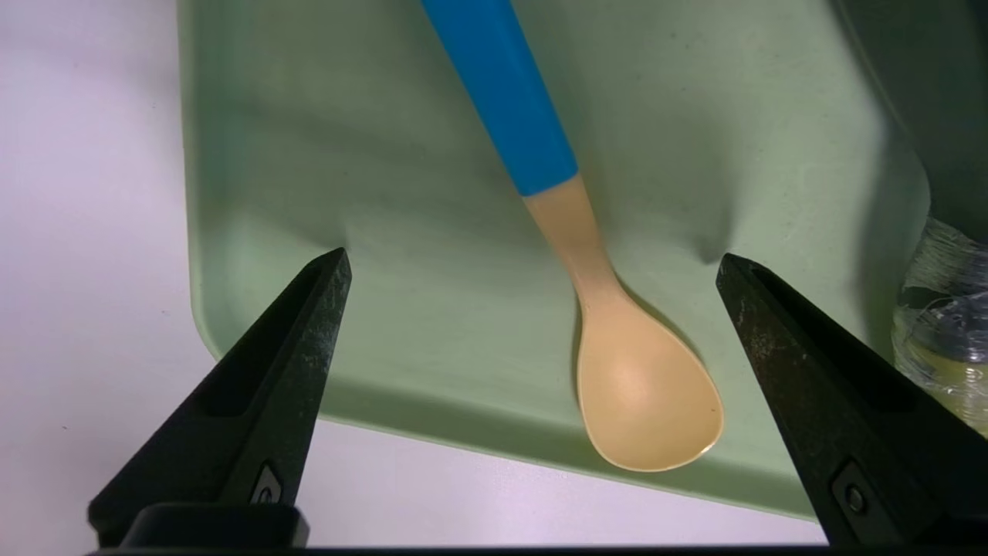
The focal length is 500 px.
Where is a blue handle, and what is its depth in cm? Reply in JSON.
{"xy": [475, 24], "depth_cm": 8.8}
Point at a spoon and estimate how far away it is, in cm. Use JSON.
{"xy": [650, 400], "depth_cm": 15.3}
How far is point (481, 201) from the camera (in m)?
0.125
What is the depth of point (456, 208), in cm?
12.6
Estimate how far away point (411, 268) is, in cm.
13.6
